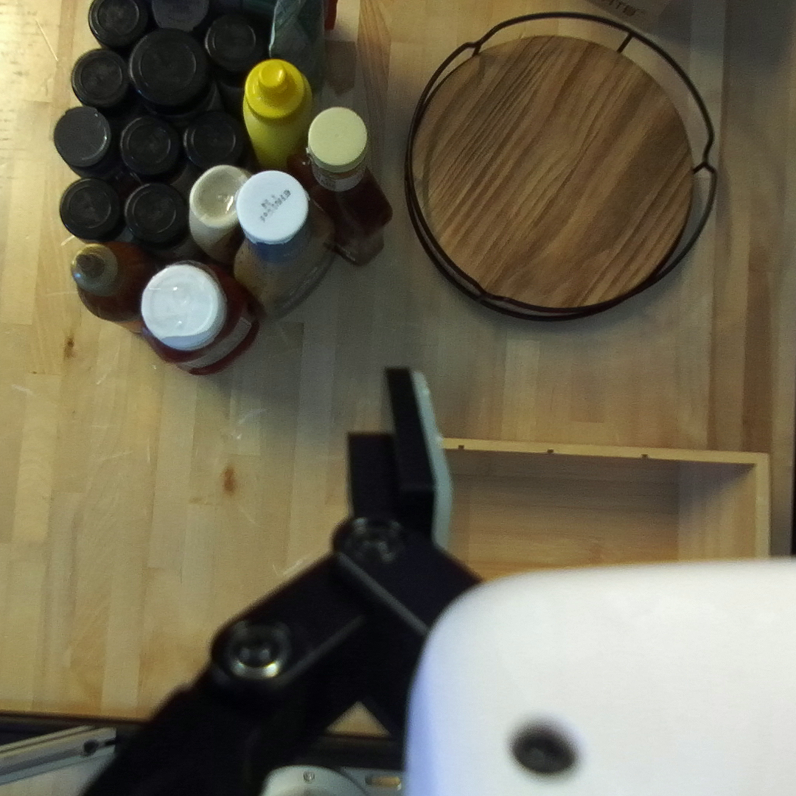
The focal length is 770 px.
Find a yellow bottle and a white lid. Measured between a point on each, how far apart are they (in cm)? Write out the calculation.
Yellow bottle: pixel (276, 87), depth ~ 49.9 cm
White lid: pixel (182, 302), depth ~ 49.4 cm
Difference across the image ~ 15.2 cm
Depth difference = 49.9 - 49.4 = 0.5 cm
Straight-line distance = sqrt(difference across the image**2 + depth difference**2) = sqrt(15.2**2 + 0.5**2) = 15.2 cm
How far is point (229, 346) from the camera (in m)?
0.567
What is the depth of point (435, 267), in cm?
64.6
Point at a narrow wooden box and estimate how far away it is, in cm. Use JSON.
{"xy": [560, 504], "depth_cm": 62.7}
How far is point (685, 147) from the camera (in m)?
0.623
